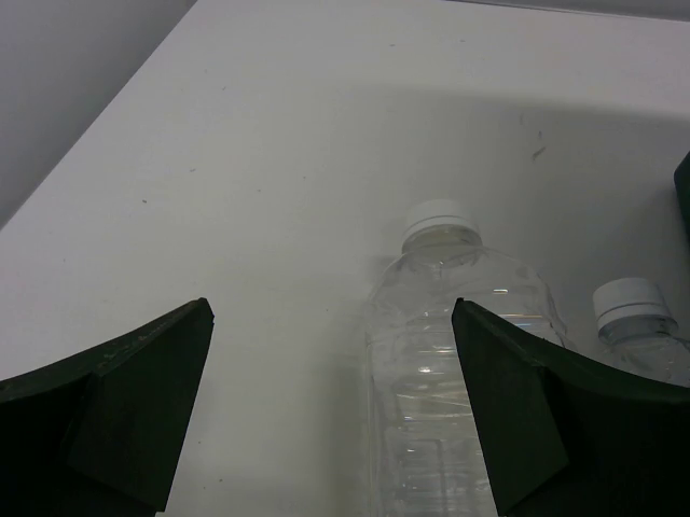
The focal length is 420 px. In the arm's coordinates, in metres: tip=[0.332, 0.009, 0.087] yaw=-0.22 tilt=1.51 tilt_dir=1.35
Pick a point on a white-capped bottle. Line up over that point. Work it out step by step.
White-capped bottle: pixel (636, 323)
Where the gripper would land: (335, 391)
Offset right in the picture ~ 0.137 m
Offset up in the picture ~ 0.014 m
Picture right, in the arm's axes = (cos(yaw), sin(yaw)) = (cos(-0.22), sin(-0.22)) = (0.976, -0.218)
Picture up, in the arm's axes = (-sin(yaw), cos(yaw)) = (0.218, 0.976)
Move = offset right * picture right + offset up * picture up = 0.137 * (0.976, -0.218) + 0.014 * (0.218, 0.976) = (0.137, -0.016) m
Target = tip + move = (0.332, 0.009) + (0.137, -0.016) = (0.469, -0.007) m
Length of the move = sqrt(0.137**2 + (-0.016)**2) = 0.138 m
Lined up before moving (within 0.02 m)? 0.138 >= 0.02, so no
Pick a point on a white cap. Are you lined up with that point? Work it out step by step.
White cap: pixel (619, 298)
Where the gripper would land: (335, 391)
Offset right in the picture ~ 0.134 m
Offset up in the picture ~ 0.028 m
Picture right, in the arm's axes = (cos(yaw), sin(yaw)) = (cos(-0.22), sin(-0.22)) = (0.976, -0.218)
Picture up, in the arm's axes = (-sin(yaw), cos(yaw)) = (0.218, 0.976)
Move = offset right * picture right + offset up * picture up = 0.134 * (0.976, -0.218) + 0.028 * (0.218, 0.976) = (0.137, -0.002) m
Target = tip + move = (0.332, 0.009) + (0.137, -0.002) = (0.469, 0.007) m
Length of the move = sqrt(0.137**2 + (-0.002)**2) = 0.137 m
Lined up (within 0.02 m)? 0.137 >= 0.02, so no
